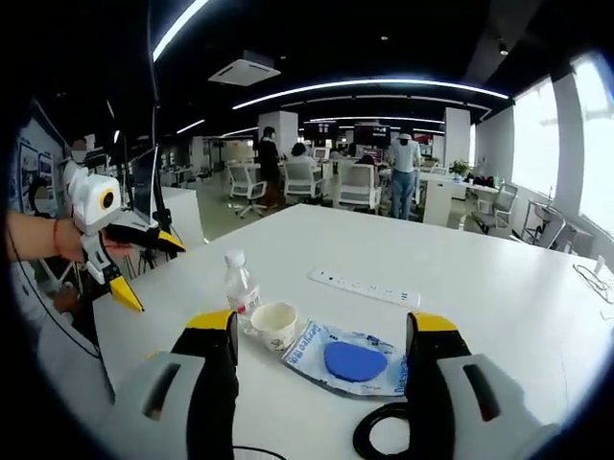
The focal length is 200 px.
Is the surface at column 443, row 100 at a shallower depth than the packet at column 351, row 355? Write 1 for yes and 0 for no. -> 0
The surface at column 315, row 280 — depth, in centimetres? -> 51.5 cm.
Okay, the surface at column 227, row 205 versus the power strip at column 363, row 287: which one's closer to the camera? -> The power strip at column 363, row 287.
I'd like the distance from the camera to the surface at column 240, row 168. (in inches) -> 117.9 in.
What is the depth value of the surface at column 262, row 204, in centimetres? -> 357.4 cm.
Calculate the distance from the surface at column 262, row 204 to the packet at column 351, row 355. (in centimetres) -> 349.7 cm.
